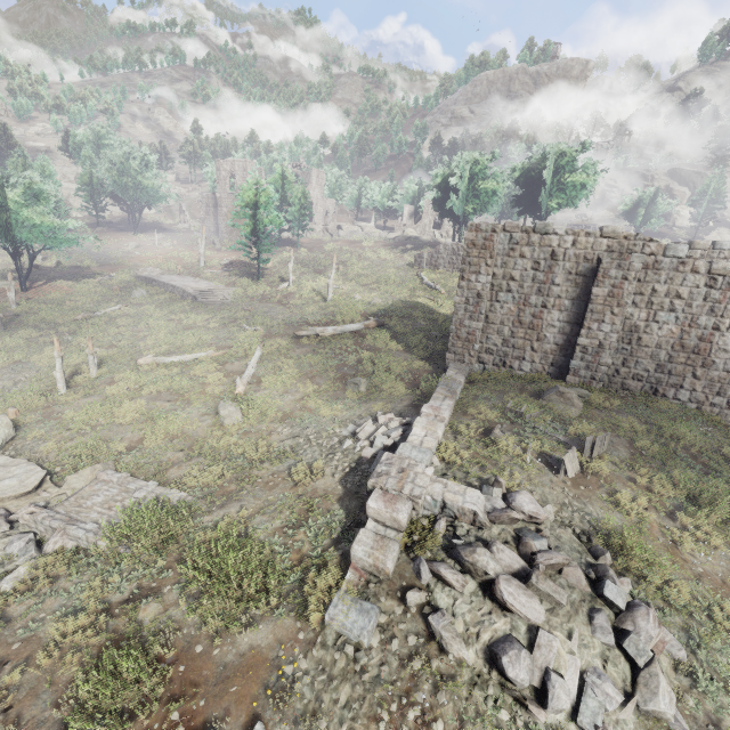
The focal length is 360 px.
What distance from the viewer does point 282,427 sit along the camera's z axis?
1333 centimetres

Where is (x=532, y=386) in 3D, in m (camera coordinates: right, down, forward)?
(6.84, 0.86, 14.95)

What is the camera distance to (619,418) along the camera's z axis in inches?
510

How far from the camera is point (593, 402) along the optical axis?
44.6ft

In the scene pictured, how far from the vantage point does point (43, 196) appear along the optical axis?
30.3 m

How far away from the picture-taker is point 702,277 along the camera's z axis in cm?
1288

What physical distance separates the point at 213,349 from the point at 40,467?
857cm

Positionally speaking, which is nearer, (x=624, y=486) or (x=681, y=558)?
(x=681, y=558)

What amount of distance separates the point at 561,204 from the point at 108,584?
155 feet

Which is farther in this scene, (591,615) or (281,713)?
(591,615)

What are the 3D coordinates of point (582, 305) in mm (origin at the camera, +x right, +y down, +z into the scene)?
(8641, -2381, 14516)

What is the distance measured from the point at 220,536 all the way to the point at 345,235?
62.2 meters

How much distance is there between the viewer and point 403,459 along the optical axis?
30.1 ft

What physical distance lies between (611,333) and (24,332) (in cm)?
3216

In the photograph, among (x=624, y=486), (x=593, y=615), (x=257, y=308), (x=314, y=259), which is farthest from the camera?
(x=314, y=259)

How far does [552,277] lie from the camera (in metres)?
14.6

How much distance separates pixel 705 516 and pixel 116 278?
46286mm

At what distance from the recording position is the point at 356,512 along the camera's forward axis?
8.89 metres

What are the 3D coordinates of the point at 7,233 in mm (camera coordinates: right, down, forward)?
(-28855, -10631, 29453)

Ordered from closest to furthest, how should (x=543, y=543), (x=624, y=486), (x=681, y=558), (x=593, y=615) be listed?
(x=593, y=615)
(x=543, y=543)
(x=681, y=558)
(x=624, y=486)

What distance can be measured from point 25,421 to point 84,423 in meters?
2.21

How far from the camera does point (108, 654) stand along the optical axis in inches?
240

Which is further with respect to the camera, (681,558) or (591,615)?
(681,558)
